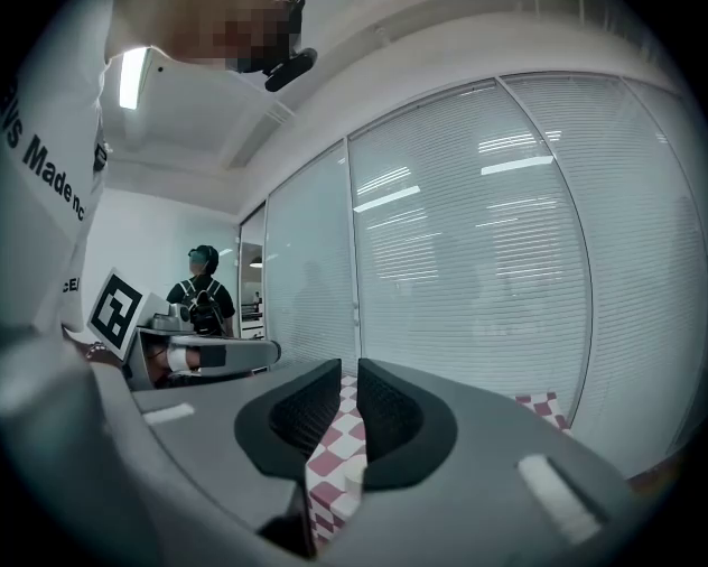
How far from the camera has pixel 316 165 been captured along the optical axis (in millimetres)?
1162

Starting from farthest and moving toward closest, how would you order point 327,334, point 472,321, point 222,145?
point 222,145, point 327,334, point 472,321

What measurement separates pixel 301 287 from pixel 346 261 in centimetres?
43.4

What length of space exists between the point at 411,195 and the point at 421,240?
239mm

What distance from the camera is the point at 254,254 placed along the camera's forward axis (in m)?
2.264

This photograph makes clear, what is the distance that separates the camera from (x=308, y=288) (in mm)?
1147

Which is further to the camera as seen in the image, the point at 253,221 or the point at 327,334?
the point at 253,221

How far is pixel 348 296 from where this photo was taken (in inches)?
37.19

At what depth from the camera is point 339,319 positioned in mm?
979

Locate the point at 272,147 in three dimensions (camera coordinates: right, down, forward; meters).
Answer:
(-1.012, -1.707, 1.650)

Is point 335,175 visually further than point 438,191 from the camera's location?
Yes

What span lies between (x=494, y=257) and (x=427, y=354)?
0.496 m

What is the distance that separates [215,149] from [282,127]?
1132 mm

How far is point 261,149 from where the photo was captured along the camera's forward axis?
6.141ft

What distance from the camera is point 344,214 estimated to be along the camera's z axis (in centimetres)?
98.1

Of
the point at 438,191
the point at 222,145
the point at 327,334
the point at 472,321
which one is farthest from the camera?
the point at 222,145

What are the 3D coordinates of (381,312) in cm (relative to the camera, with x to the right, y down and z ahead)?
(13.8, 14.4, 84.0)

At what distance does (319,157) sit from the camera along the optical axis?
114.3 centimetres

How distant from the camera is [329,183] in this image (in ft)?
3.490

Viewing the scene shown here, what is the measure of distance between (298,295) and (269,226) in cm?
83.0

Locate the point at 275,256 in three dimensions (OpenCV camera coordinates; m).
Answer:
(-0.707, -0.245, 1.426)

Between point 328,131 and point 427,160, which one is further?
point 328,131

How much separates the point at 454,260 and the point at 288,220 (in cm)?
126.4
